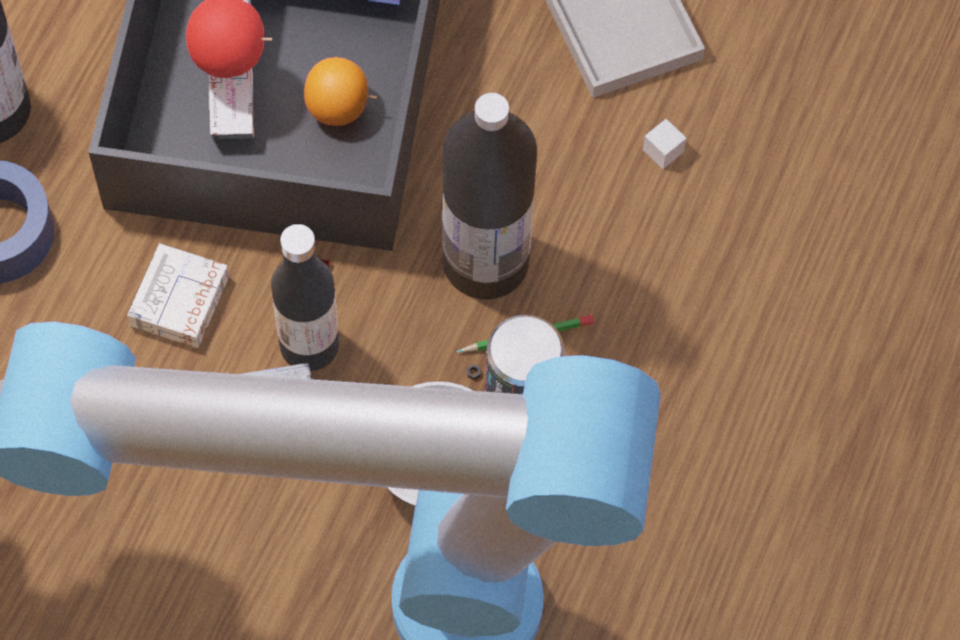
Find the depth of the box at pixel x=178, y=295. Answer in cm. No need to be exact. Number only.
248
How much distance separates the camera from the point at x=531, y=484 (cm)? No need to be exact. Number only.
193
Can you tell how far the bottle at pixel x=304, y=302 is from the camera (cm)? No need to be exact. Number only.
234
Would the cube at pixel x=664, y=144 be more than 100 cm from the camera in this shot? Answer yes or no.
Yes
How far is the point at x=768, y=597 from where the picture was taken (cm)? No need to be exact. Number only.
238
